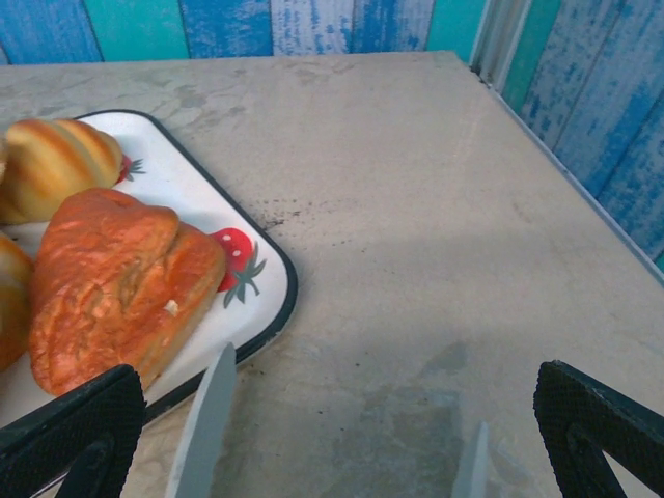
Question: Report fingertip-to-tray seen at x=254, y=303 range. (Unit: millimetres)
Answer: around 142 mm

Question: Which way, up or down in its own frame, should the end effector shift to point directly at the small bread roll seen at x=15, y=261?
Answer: down

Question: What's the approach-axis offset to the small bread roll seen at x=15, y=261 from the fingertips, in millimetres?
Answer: around 104 mm

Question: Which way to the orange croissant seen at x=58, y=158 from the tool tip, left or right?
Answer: left

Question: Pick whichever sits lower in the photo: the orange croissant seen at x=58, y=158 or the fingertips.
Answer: the fingertips

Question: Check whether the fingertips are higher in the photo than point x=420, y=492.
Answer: yes

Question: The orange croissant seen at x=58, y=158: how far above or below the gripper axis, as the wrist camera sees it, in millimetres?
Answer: up by 6 mm

